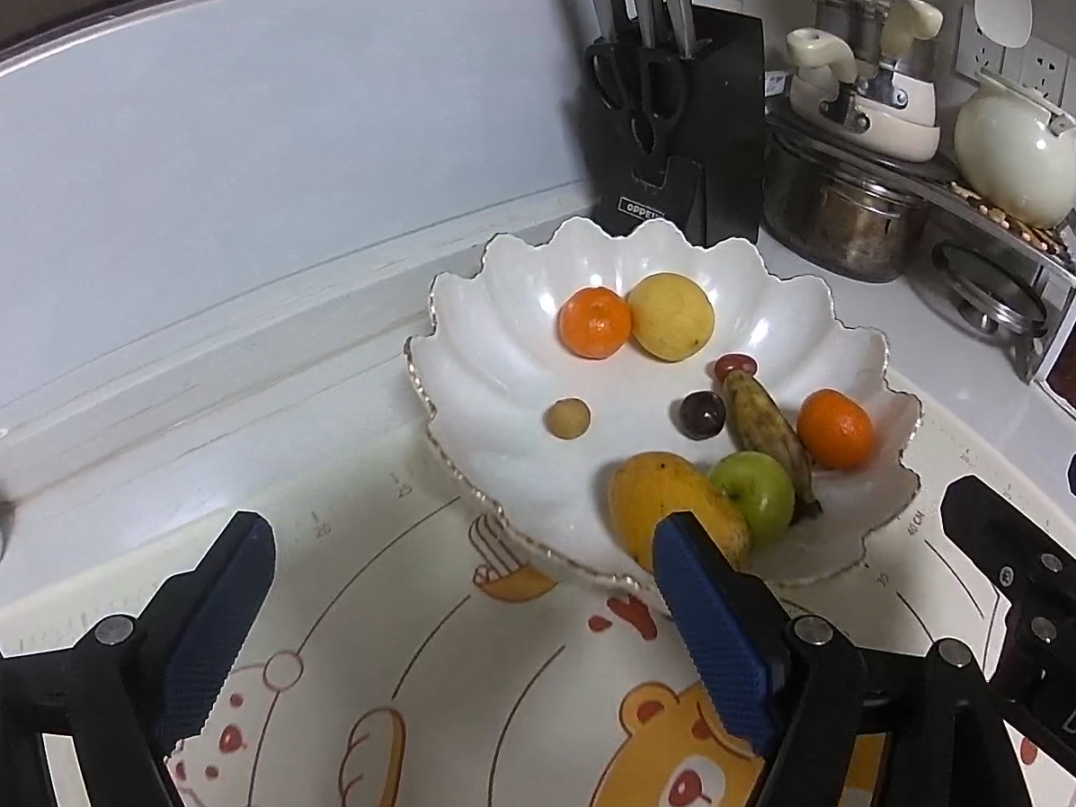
1. will need to grip the tangerine at pixel x=596, y=321, how wide is it
Roughly is fine.
0.05 m
2. Tell me: the dark round fruit at pixel x=701, y=410 or the green fruit at pixel x=756, y=483, which is nearer the camera?
The green fruit
